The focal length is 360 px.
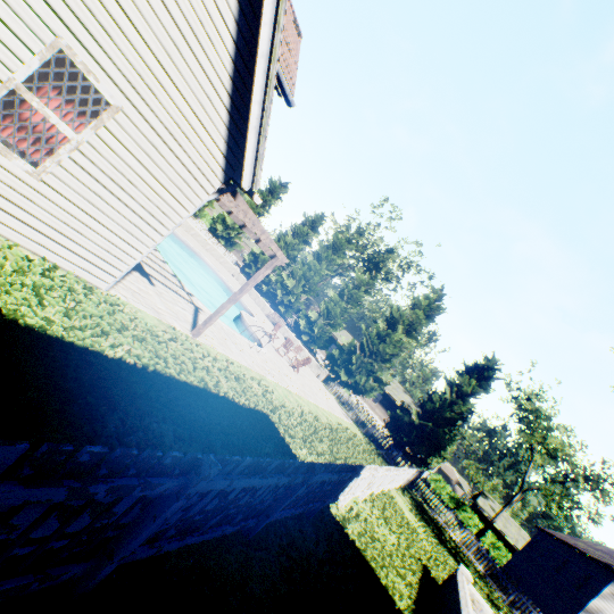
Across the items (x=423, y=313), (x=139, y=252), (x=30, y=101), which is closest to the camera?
(x=30, y=101)

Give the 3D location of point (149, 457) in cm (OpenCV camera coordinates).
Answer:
(-91, 86, 209)

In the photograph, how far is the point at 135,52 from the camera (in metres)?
4.60

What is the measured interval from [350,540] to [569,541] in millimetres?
33064

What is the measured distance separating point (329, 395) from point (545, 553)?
24053 mm

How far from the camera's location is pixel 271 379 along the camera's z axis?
45.6ft

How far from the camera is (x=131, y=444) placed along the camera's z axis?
13.1ft

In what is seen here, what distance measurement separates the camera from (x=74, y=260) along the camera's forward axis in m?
5.95

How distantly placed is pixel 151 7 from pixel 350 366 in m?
29.3

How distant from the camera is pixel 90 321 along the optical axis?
5.39 m

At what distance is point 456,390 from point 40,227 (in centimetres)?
3164

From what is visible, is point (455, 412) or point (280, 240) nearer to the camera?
point (455, 412)

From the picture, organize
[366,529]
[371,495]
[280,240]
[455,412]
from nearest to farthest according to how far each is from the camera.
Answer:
[366,529] < [371,495] < [455,412] < [280,240]

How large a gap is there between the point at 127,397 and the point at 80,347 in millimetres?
871

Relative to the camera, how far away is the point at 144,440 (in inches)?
170

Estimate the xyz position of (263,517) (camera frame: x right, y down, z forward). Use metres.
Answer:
(-0.58, 2.73, 4.85)

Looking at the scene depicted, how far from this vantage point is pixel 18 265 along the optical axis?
4794 millimetres

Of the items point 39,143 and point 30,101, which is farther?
point 39,143

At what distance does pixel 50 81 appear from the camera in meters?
4.52

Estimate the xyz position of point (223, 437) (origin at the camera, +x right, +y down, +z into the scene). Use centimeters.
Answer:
(-145, 223, 635)

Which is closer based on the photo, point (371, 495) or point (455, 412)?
point (371, 495)

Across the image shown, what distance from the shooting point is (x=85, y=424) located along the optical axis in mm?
3582

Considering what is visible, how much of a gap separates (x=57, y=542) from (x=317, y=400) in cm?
1873
